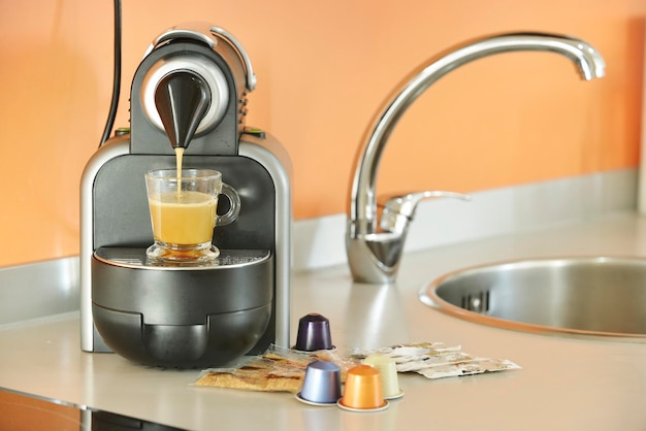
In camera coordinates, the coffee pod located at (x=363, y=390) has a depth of 1.14 metres.
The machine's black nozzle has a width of 0.04 metres.
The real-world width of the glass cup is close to 0.06 metres.
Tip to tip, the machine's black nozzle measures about 0.05 metres.
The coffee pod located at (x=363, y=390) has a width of 0.03 metres.
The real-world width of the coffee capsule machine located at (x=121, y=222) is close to 0.15 metres.
